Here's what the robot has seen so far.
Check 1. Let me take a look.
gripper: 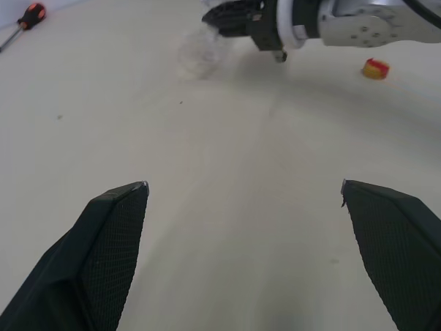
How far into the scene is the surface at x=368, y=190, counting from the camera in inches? about 3.4 in
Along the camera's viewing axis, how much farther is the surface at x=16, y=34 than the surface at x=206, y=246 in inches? about 11.2 in
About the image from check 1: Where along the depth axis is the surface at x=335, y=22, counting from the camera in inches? about 9.9 in
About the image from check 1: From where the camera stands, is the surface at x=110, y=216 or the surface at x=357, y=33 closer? the surface at x=110, y=216
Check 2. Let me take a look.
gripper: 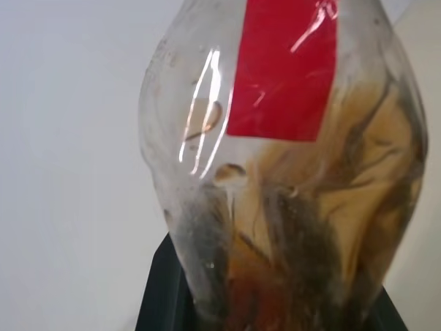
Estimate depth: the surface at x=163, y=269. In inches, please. about 2.7 in
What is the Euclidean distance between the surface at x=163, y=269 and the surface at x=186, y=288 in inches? about 0.4 in
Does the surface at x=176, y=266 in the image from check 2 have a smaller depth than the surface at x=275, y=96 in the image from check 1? yes
